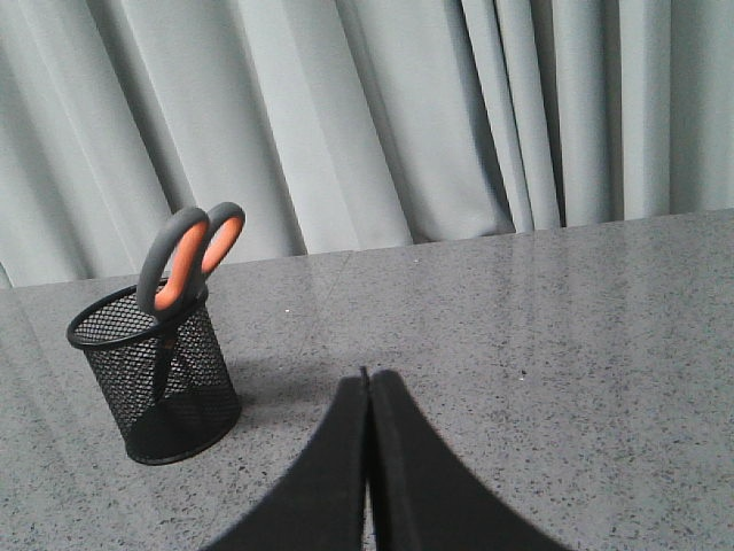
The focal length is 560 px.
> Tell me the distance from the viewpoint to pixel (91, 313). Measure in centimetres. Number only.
38.1
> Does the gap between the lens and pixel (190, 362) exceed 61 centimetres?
no
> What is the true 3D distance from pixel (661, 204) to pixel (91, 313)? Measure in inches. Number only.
21.1
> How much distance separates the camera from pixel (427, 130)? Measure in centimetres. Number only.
60.8
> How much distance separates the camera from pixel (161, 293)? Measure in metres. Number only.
0.328
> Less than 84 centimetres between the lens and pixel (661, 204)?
yes
